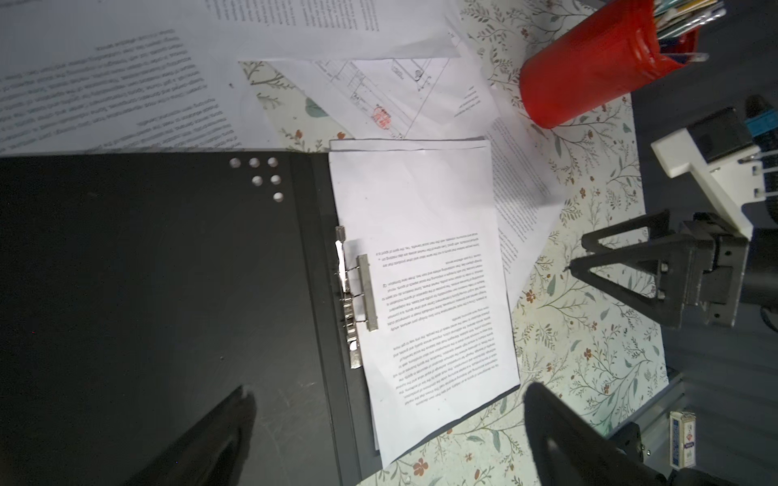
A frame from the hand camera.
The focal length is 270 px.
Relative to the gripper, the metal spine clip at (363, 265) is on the left.
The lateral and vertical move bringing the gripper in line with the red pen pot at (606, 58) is twenty-five centimetres to the right and thirteen centimetres up.
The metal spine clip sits twenty-six centimetres from the camera.
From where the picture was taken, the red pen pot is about thirty-one centimetres away.
